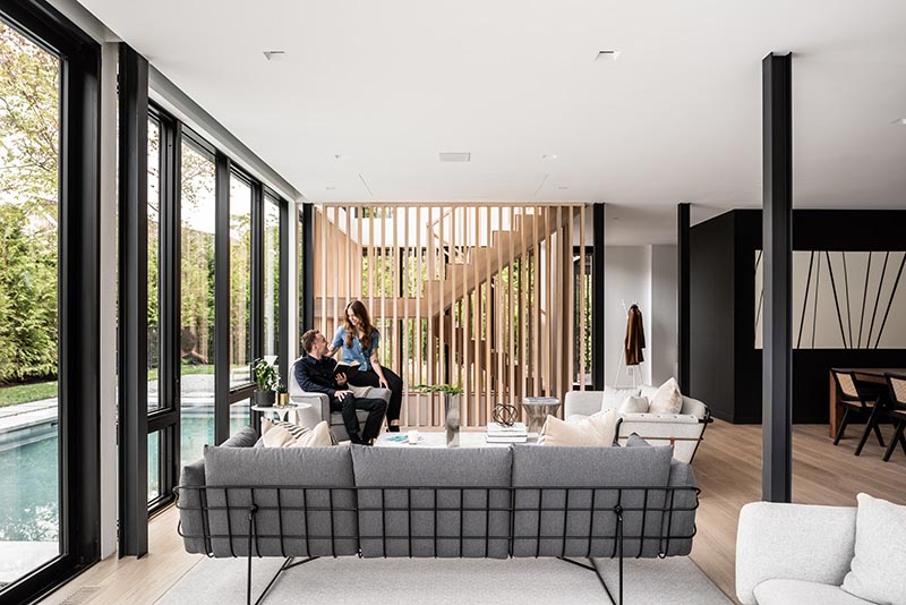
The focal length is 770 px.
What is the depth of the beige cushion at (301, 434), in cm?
361.3
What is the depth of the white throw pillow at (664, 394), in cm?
593.0
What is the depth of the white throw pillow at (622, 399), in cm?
670.3
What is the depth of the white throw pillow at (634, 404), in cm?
597.3
